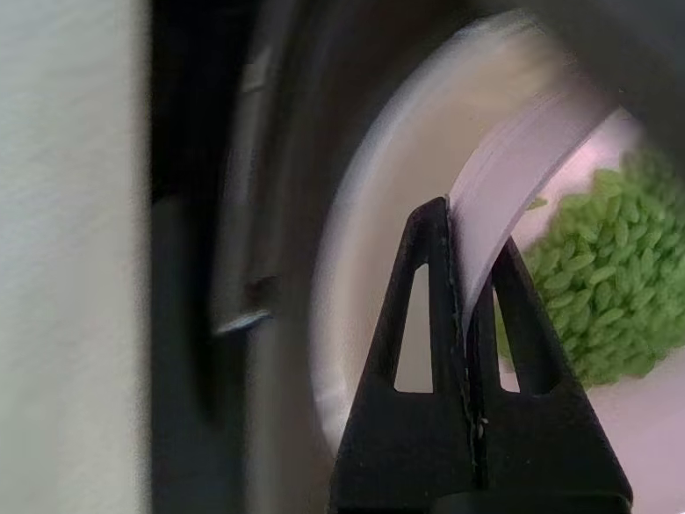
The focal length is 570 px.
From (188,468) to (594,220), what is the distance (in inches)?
12.46

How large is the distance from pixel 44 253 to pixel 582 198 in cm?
28.7

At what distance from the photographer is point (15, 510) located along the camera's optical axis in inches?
13.56

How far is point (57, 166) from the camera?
0.32 m

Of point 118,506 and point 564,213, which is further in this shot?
point 118,506

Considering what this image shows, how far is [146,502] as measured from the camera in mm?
374

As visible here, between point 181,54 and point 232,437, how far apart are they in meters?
0.24

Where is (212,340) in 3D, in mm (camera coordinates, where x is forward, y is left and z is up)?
(363, 80, -51)

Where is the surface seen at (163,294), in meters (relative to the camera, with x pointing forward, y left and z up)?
(0.353, 0.106, -0.022)

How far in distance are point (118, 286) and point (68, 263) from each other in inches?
1.13

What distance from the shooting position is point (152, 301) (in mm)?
352

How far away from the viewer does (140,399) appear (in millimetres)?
361

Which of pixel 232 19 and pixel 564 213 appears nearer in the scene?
pixel 564 213

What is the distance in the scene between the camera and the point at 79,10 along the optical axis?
1.024ft

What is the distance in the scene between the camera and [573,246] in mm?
155

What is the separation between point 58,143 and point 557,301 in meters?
0.28

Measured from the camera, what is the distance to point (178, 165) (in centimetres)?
34.3

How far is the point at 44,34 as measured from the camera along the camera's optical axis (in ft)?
1.01

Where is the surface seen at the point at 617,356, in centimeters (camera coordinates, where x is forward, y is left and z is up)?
(16.2, -8.1, -2.9)

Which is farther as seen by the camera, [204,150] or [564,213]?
[204,150]

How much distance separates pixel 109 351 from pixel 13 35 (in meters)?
0.18
